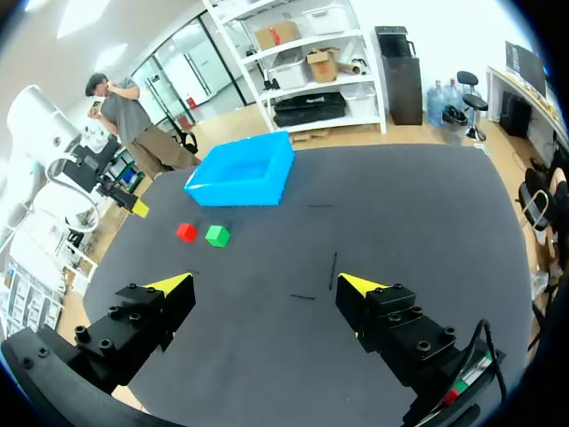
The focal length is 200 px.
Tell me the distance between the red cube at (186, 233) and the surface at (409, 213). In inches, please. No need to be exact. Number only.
17
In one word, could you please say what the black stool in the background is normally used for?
Sitting
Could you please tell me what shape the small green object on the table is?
The small green object is a cube.
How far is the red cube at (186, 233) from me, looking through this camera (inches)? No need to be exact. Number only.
15
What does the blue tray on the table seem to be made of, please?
It seems to be made of plastic.
